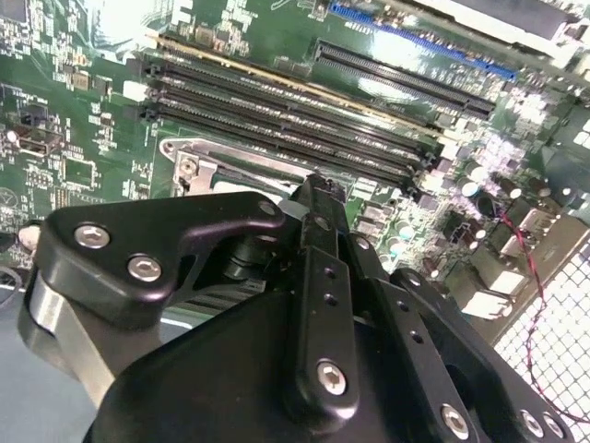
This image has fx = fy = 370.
Identify the one closer to the camera: the spot at pixel column 456, row 32 or the spot at pixel column 324, row 143. -> The spot at pixel column 456, row 32
Can you tell how far the spot at pixel column 235, row 215 is from the camera, in mm? -> 100 mm
Who is nearer to the camera, the spot at pixel column 339, row 264 or the spot at pixel column 357, row 88? -> The spot at pixel column 339, row 264
What's the camera depth reading for the spot at pixel column 69, row 75, in mm? -> 172 mm
what depth is the spot at pixel column 109, row 179 at
In mm, please. -> 200 mm
In the actual world, the spot at pixel column 324, row 143 is how far from the spot at pixel column 109, row 179, in mm? -> 119 mm
Estimate how far the spot at pixel column 339, row 264 lies from the spot at pixel column 235, row 215 in the physical scene. In mm, please. -> 31 mm
